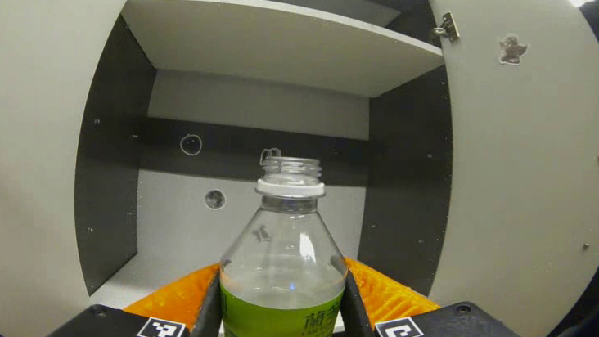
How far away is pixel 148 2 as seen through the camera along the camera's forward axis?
214mm

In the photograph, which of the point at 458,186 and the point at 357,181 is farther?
the point at 357,181

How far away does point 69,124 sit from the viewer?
16.5 cm

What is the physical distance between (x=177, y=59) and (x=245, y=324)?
17.69 inches

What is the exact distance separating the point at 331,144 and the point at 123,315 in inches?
19.51

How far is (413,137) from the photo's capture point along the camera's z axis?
41.7 centimetres

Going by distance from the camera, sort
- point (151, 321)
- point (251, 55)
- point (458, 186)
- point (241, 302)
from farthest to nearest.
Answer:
point (251, 55)
point (458, 186)
point (241, 302)
point (151, 321)

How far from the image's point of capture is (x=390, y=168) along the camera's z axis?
0.479m

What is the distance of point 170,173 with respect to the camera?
447mm

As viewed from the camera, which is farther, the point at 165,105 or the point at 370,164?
the point at 370,164

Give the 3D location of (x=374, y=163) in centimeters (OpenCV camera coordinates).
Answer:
(15.6, -1.1, 53.9)

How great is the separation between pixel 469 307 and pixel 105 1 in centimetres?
35.9

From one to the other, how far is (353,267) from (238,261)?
6.3cm

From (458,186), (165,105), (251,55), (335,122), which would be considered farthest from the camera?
(335,122)

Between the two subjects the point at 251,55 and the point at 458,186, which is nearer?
the point at 458,186

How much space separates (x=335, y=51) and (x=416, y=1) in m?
0.222

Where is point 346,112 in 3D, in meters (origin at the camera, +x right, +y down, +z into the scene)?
(0.100, -0.132, 0.540)

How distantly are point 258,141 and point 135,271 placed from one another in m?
0.361

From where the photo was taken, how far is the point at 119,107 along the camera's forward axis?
29.8cm

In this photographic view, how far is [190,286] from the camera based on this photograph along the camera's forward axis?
112 millimetres

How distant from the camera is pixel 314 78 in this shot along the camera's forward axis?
0.461 m

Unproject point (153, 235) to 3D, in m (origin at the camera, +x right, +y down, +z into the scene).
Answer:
(-0.279, 0.153, 0.443)

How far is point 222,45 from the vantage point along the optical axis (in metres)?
0.342
